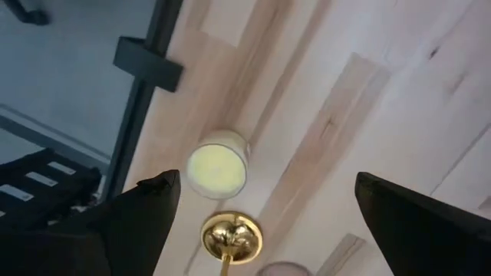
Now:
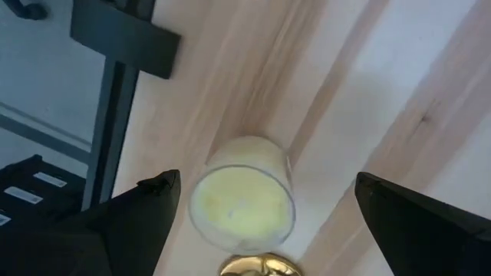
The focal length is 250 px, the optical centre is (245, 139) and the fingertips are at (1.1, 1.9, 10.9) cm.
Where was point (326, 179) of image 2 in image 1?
[273, 159]
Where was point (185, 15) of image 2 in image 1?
[186, 55]
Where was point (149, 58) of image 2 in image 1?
[163, 79]
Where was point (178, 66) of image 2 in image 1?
[180, 85]
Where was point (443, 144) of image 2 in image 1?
[342, 139]
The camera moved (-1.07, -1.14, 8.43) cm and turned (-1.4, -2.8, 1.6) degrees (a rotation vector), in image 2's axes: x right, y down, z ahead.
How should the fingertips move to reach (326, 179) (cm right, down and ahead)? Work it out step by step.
Same point in image 1: (273, 159)
Lens distortion: small
With the camera's turn undone = (273, 159) rotated by (1.4, 2.8, -1.6) degrees = (286, 152)
Disparity in x = 286 - 326 = -40 px
Pixels from centre = 286 - 245 = 41 px
Depth = (focal length · move right - pixels from centre · move ahead) / disparity = (250 · (-1.07) - 41 · 8.43) / (-40) = (-267.5 - 345.63) / (-40) = -613.13 / (-40) = 15.3 cm
Right of the camera = (x - centre x) · depth / focal length = (326 - 245) · 15.3 / 250 = 5.0 cm
Down from the camera = (y - centre y) · depth / focal length = (179 - 139) · 15.3 / 250 = 2.4 cm
From the fingertips = (right, down, depth) - fingertips = (5.0, 2.4, 15.3) - (1.1, 1.9, 10.9) = (3.9, 0.5, 4.4) cm
If I closed now, would that point be between the fingertips? no
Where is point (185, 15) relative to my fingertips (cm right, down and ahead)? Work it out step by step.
Same point in image 1: (186, 55)
Lens distortion: small
With the camera's turn undone = (186, 55) rotated by (1.4, 2.8, -1.6) degrees = (196, 51)
Disparity in y = 51 - 15 = 36 px
Pixels from centre = 51 - 139 = -88 px
Depth = (focal length · move down - pixels from centre · move ahead) / disparity = (250 · (-1.14) - (-88) · 8.43) / 36 = (-285 - (-741.84)) / 36 = 456.84 / 36 = 12.7 cm
Right of the camera = (x - centre x) · depth / focal length = (185 - 245) · 12.7 / 250 = -3.0 cm
Down from the camera = (y - centre y) · depth / focal length = (15 - 139) · 12.7 / 250 = -6.3 cm
From the fingertips = (right, down, depth) - fingertips = (-3.0, -6.3, 12.7) - (1.1, 1.9, 10.9) = (-4.1, -8.2, 1.8) cm
If I closed now, would that point be between the fingertips? no
